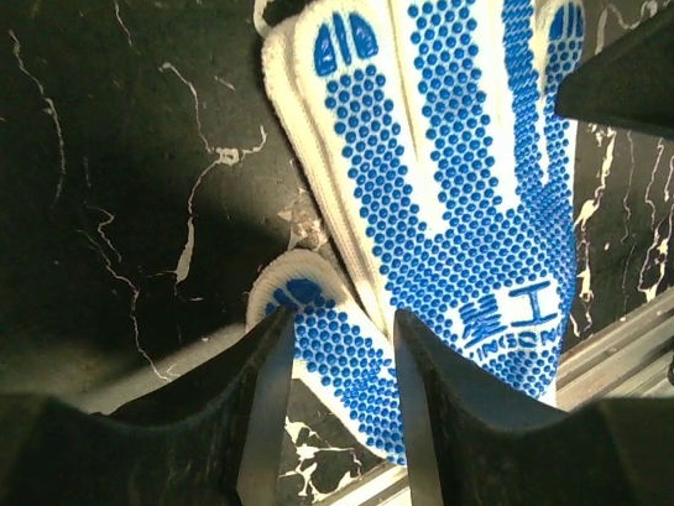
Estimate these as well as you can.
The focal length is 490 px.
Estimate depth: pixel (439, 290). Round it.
17 cm

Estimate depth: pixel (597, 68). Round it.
15 cm

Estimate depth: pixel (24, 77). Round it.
11 cm

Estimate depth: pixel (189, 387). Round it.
8 cm

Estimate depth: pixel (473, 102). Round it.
15 cm

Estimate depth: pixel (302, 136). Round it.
14 cm

